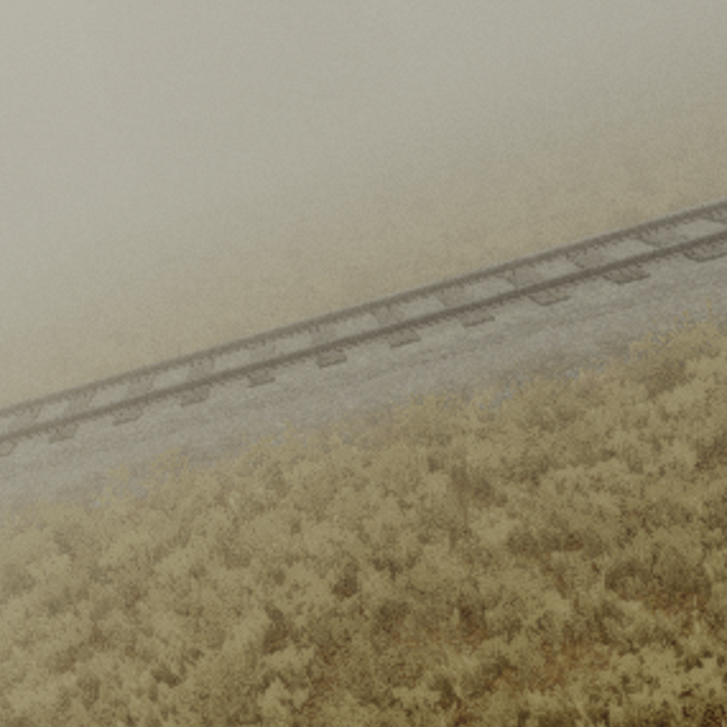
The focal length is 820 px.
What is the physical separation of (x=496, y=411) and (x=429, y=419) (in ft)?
3.32

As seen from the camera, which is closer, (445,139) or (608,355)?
(608,355)

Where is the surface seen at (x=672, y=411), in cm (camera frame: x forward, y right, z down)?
(948, 319, 54)

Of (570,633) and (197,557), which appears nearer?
(570,633)

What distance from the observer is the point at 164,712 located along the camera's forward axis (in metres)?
6.50

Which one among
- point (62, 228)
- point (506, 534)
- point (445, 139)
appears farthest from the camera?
point (62, 228)

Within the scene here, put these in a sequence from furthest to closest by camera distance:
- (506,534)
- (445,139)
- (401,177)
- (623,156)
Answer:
1. (445,139)
2. (401,177)
3. (623,156)
4. (506,534)

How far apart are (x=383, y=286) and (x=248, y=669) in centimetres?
1078

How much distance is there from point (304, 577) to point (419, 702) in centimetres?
188

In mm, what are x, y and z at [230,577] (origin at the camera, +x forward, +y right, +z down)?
(7444, -1256, 2000)

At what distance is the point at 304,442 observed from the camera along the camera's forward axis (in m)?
10.6

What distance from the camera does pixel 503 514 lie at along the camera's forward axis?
314 inches

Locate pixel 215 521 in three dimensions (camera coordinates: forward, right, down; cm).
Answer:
(908, -171, 180)

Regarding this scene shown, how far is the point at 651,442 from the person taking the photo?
9061 millimetres

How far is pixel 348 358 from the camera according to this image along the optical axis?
12.3m

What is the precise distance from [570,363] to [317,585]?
5281mm

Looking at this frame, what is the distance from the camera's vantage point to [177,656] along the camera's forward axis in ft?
22.9

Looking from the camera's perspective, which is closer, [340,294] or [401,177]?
[340,294]

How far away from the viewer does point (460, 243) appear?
60.7ft

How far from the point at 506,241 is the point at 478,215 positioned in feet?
14.3
